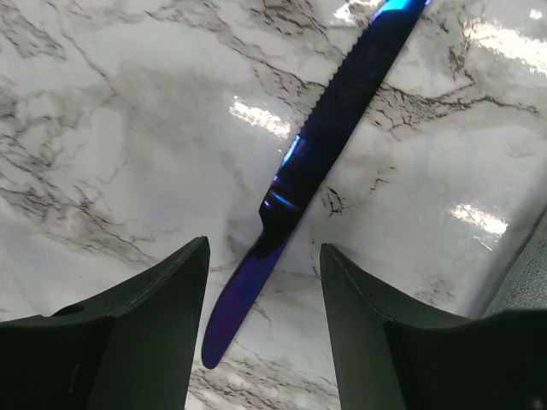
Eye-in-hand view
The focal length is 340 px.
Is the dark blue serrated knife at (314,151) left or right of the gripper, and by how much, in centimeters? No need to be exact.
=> right by 2 cm
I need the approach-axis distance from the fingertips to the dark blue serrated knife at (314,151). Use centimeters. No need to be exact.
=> approx. 3 cm
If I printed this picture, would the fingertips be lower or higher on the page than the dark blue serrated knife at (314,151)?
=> lower
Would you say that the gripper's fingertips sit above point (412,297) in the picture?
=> yes
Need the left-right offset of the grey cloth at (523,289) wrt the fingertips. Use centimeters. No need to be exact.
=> right by 10 cm
